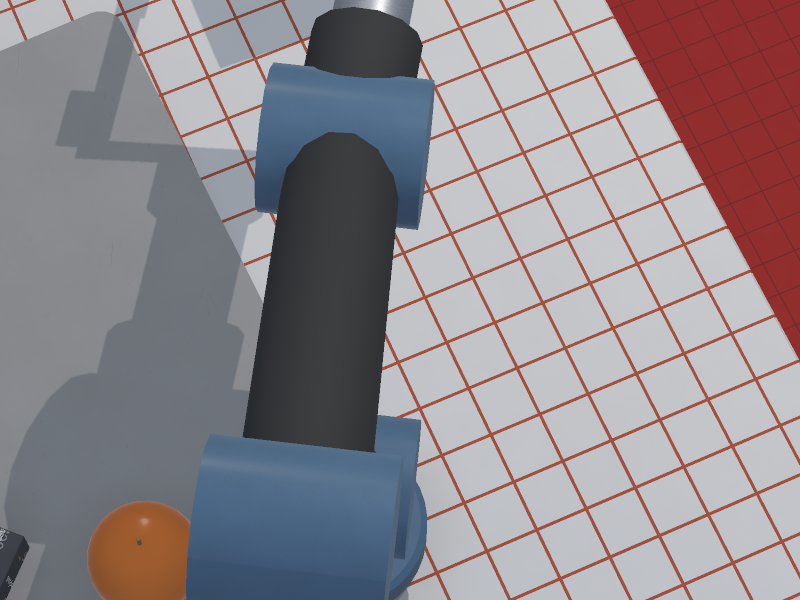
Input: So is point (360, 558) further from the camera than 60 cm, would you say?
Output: yes
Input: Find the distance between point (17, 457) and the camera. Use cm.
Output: 147 cm
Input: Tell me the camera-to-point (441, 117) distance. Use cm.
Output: 156 cm
